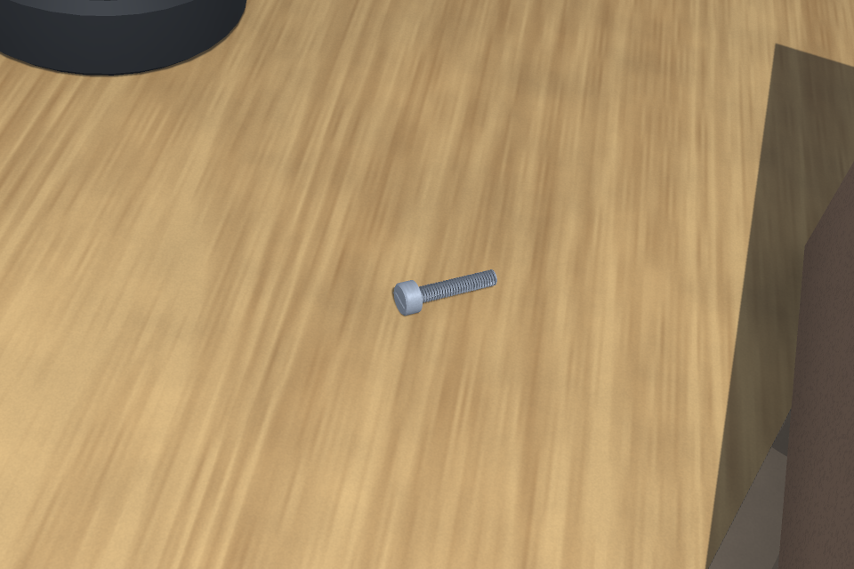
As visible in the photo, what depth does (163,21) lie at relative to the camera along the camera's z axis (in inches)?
17.25

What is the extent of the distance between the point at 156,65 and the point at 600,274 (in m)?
0.193

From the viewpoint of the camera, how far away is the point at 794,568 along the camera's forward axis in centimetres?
32.9

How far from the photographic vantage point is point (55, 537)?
318 mm

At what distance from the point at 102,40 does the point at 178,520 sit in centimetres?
20.0

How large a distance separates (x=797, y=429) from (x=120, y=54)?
0.284 meters

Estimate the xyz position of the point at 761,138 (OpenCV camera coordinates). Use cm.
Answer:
(14.4, -6.3, 49.1)

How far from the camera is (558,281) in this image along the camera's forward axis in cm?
41.4

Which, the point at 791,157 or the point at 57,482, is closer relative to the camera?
the point at 57,482

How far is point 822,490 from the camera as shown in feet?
1.074

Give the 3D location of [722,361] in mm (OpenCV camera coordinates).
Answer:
(104, 27, 401)

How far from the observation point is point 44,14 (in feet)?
1.392

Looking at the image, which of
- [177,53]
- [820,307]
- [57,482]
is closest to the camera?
[57,482]

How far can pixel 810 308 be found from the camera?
1.331 ft

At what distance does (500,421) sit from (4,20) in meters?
0.242

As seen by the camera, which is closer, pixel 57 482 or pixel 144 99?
pixel 57 482

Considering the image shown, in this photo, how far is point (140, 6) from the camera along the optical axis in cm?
43.0
